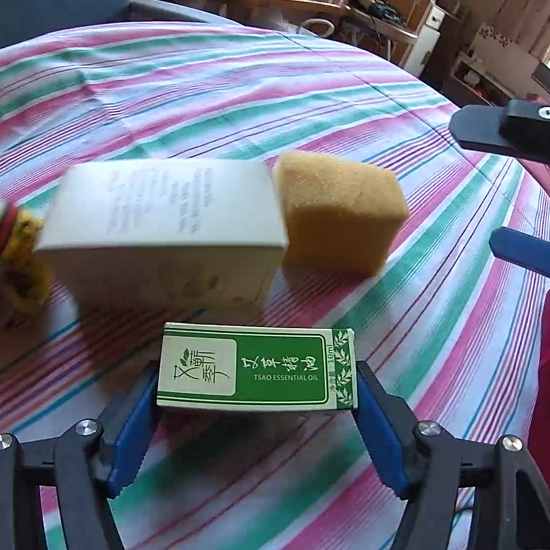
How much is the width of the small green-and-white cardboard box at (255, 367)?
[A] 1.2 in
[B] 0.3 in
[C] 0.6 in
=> A
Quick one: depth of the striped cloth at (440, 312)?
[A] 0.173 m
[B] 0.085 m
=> A
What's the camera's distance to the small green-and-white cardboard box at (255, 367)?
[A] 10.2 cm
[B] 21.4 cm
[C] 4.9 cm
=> A
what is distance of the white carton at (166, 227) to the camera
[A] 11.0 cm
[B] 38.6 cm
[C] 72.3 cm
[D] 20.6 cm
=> A
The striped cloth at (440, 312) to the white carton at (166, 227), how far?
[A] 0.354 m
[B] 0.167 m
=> B
